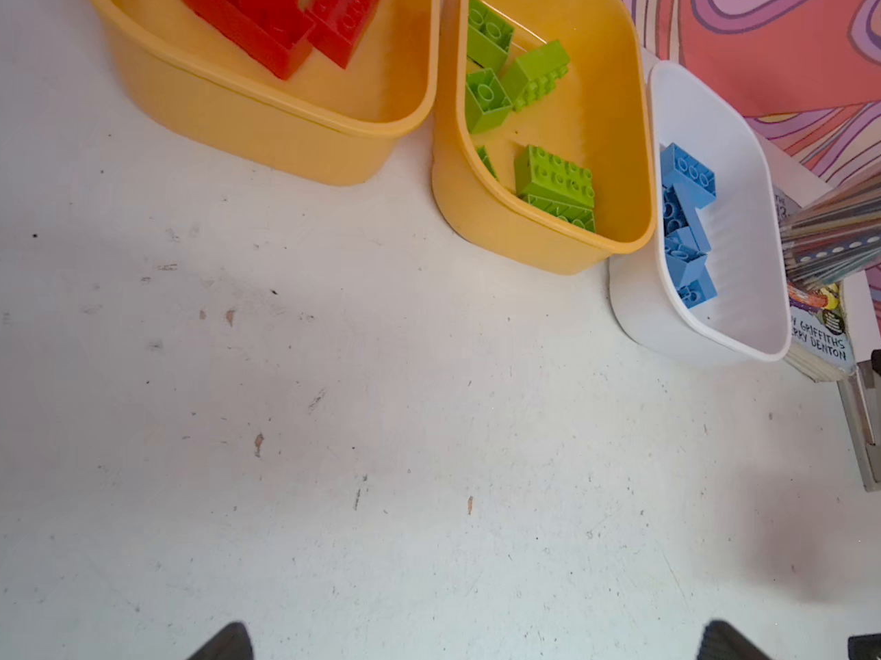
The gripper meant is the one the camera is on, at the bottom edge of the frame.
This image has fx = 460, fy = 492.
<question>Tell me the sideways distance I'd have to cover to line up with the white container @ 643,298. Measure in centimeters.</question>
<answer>right: 12.7 cm</answer>
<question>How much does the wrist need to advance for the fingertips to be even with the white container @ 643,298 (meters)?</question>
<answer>0.267 m</answer>
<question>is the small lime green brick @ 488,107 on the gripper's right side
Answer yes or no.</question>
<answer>yes</answer>
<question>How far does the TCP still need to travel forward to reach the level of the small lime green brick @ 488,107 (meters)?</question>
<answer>0.335 m</answer>
